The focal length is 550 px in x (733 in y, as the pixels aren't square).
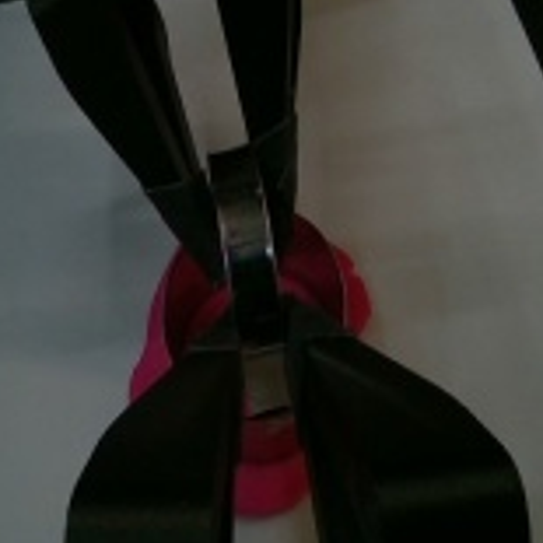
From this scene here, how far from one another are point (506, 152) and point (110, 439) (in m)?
0.178

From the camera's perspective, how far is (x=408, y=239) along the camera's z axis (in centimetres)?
19.8

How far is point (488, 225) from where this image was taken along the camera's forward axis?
0.198m

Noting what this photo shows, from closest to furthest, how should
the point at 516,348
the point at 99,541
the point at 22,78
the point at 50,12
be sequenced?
the point at 99,541 < the point at 50,12 < the point at 516,348 < the point at 22,78

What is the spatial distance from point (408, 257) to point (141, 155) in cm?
10.1

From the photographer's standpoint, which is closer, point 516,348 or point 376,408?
point 376,408

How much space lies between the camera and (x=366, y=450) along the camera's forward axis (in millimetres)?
81

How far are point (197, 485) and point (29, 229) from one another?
0.166m

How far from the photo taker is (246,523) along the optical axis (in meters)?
0.165

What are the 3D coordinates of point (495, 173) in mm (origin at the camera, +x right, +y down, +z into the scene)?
(83, -27, 207)

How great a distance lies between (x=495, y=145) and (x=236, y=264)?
0.430 feet

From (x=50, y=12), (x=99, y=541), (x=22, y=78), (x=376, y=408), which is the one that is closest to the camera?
(x=99, y=541)

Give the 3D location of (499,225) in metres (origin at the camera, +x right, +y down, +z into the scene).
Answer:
(0.080, -0.012, 0.198)

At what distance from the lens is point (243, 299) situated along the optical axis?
128 millimetres

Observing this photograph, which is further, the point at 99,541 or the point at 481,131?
the point at 481,131

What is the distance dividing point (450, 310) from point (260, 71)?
92 millimetres

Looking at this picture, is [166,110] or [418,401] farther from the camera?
[166,110]

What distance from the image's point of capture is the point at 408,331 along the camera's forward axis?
0.606ft

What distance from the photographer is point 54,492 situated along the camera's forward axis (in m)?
0.172

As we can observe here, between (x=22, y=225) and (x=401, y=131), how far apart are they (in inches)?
6.03

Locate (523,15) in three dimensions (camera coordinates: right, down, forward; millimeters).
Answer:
(109, -83, 239)

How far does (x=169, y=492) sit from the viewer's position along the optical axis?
0.074 metres

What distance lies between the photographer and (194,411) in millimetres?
92
